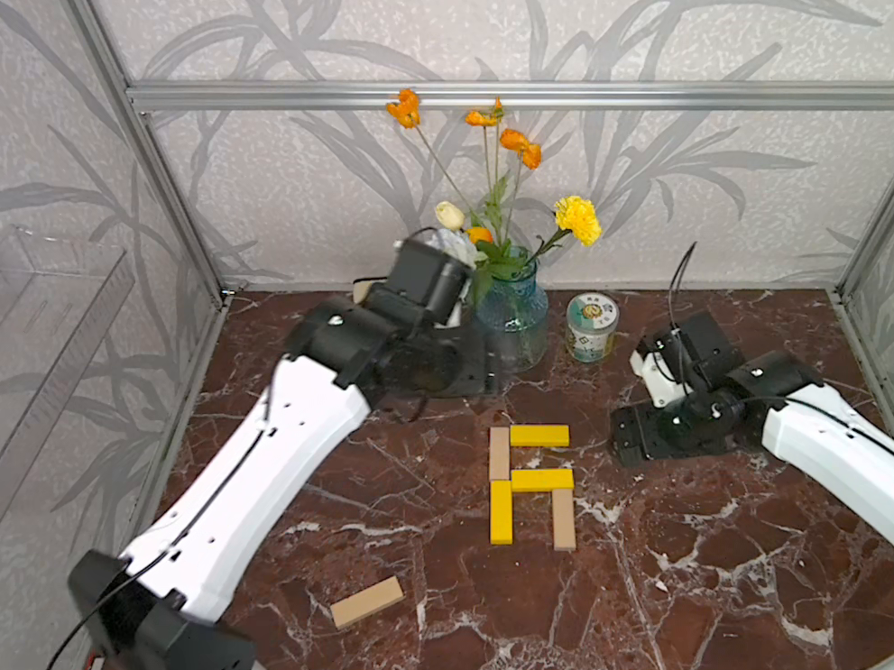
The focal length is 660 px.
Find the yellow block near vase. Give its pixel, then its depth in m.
(519, 436), 1.032 m
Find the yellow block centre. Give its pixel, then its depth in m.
(525, 479), 0.977 m
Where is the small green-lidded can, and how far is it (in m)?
(592, 316), 1.079 m
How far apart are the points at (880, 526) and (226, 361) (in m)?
1.00
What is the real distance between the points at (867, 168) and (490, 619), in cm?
91.8
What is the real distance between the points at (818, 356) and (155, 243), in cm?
112.6
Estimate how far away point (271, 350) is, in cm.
115.2
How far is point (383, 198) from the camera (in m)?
1.13
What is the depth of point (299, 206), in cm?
113.8
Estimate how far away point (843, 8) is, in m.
0.89
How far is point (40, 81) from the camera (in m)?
0.82
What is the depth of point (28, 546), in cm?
80.0
